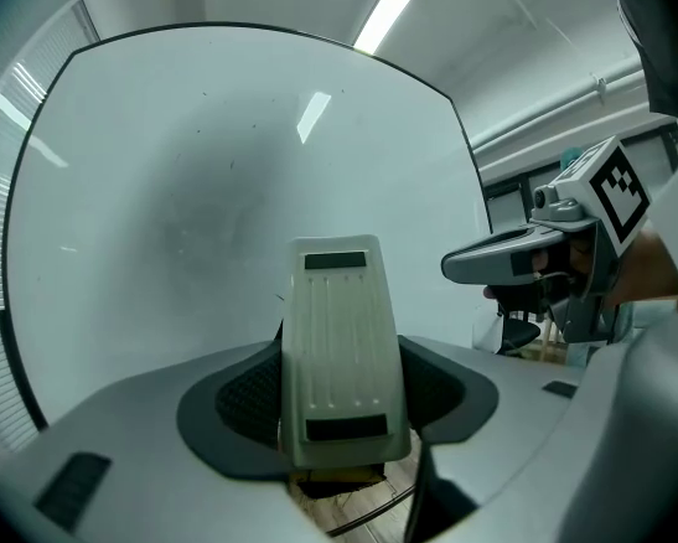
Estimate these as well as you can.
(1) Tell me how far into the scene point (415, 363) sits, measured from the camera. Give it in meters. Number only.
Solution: 0.089
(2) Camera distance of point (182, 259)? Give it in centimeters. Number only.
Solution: 19.6
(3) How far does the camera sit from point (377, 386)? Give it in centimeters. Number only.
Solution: 9.2
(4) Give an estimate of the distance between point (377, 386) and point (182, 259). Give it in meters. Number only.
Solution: 0.253
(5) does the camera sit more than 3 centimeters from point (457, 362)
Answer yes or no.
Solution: yes
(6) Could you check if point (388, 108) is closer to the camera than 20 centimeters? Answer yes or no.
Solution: no
